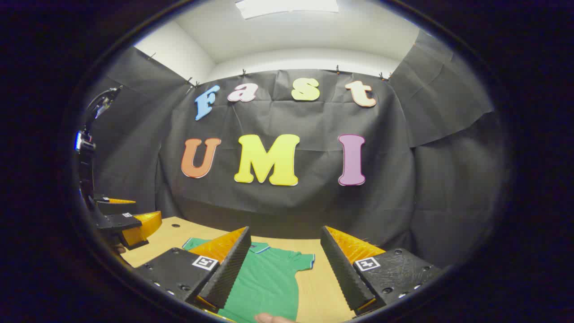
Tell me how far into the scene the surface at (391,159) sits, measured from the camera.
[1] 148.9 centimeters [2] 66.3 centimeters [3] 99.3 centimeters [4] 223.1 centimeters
2
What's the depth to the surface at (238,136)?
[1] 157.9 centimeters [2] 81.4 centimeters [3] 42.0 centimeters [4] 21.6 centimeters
2
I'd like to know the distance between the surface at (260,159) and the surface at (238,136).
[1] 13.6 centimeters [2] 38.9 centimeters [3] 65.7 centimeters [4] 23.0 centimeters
4
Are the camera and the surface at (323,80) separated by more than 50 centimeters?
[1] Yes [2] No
1
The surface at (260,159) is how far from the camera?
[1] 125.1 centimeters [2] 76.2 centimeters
2
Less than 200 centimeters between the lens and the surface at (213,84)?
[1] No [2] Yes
2
